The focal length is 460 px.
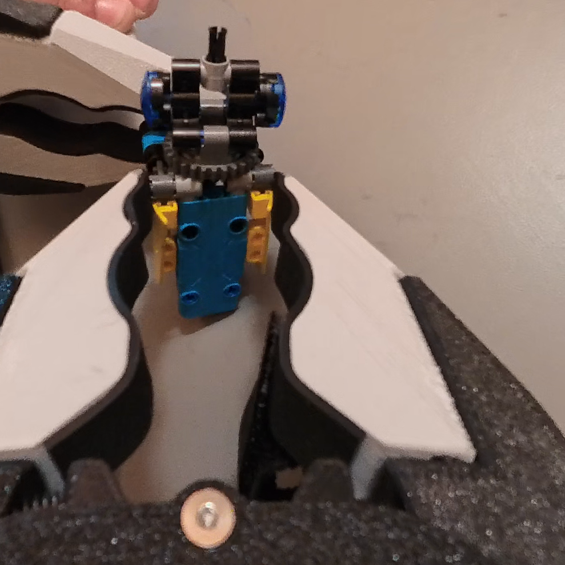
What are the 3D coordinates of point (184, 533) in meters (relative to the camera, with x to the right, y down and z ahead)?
(-0.012, 0.027, 0.054)

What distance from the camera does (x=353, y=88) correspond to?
0.638ft

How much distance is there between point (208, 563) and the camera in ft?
0.17

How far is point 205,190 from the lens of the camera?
135mm

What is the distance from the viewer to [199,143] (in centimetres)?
12.5

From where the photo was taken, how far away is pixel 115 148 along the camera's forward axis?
0.15m

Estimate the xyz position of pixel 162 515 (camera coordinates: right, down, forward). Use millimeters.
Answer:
(-14, 26, 55)

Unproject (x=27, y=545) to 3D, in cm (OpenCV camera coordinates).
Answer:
(-2.8, 2.8, 5.0)

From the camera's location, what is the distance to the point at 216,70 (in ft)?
0.39

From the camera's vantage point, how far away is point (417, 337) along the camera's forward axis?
85mm

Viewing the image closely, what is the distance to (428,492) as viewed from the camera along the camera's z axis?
0.07 m

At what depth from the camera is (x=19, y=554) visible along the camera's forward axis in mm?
49
